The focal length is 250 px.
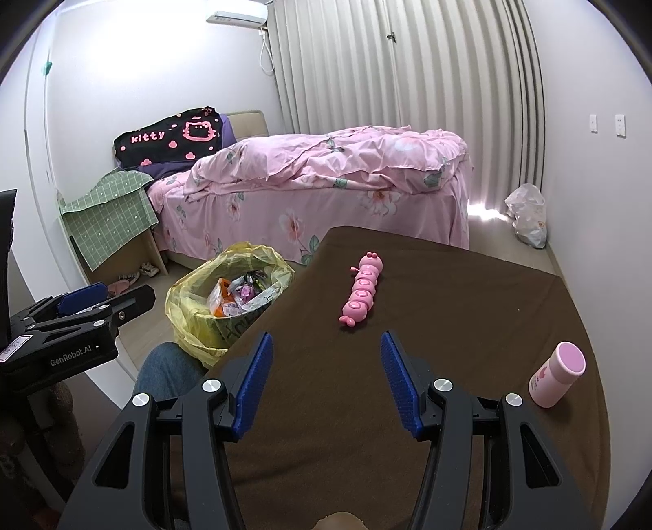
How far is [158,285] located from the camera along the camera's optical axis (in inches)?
57.67

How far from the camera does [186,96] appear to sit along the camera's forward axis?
5.153ft

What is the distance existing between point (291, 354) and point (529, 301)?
40.0 centimetres

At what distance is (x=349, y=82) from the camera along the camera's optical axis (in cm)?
194.6

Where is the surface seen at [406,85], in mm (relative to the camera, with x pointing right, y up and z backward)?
(725, 1699, -1711)

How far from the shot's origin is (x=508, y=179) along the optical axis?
1.65 metres

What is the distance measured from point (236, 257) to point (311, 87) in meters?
2.53

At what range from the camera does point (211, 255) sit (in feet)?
3.98

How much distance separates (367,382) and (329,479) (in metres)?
0.11

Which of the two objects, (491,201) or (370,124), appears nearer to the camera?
(491,201)

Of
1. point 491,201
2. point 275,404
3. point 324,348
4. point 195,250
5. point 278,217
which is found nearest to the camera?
point 275,404

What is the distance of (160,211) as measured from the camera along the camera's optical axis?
4.450 feet

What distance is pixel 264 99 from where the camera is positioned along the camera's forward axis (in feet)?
7.51

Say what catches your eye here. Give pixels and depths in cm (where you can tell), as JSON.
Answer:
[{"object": "pink caterpillar toy", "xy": [363, 290], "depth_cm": 35.0}, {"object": "brown table", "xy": [469, 294], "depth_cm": 36.3}, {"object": "pink bottle", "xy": [556, 375]}]

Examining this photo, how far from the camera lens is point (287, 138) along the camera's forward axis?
0.78 metres

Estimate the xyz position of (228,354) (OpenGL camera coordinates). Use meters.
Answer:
(-0.122, -0.100, -0.288)

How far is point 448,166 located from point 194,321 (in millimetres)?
650

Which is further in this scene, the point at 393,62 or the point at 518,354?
the point at 393,62
